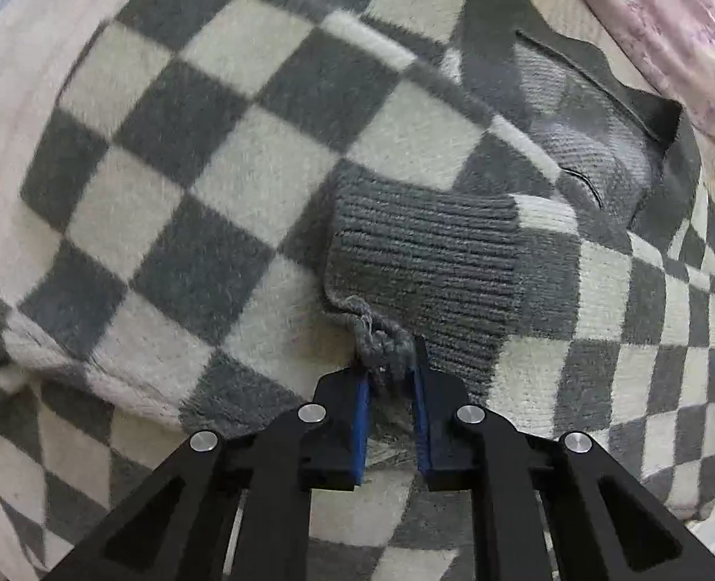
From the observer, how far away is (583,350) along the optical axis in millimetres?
125

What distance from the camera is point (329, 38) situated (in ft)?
0.436

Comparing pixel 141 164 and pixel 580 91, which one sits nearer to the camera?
pixel 141 164

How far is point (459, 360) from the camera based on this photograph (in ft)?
0.392

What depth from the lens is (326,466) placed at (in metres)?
0.069

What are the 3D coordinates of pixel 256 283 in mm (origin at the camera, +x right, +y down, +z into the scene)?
(-40, -2, 134)

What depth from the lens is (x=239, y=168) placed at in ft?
0.432

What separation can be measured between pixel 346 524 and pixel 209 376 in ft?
0.296

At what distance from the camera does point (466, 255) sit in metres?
0.117

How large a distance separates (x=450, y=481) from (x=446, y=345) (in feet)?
0.193

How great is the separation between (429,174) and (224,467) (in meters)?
0.134

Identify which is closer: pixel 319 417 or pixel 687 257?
pixel 319 417

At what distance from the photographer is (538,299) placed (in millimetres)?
118

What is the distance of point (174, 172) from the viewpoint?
0.126m

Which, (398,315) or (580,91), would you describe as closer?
(398,315)

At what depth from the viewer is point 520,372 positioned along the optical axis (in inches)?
4.72

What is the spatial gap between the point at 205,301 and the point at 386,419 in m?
0.083

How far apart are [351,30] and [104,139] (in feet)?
0.427

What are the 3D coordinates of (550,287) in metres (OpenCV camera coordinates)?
(0.074, 0.000, 0.119)

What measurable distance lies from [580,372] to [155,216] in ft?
0.632

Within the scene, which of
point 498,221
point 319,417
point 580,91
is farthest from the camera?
point 580,91

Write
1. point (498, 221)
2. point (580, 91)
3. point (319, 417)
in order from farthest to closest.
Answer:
point (580, 91) > point (498, 221) > point (319, 417)

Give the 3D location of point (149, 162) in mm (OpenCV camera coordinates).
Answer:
(-92, -52, 124)
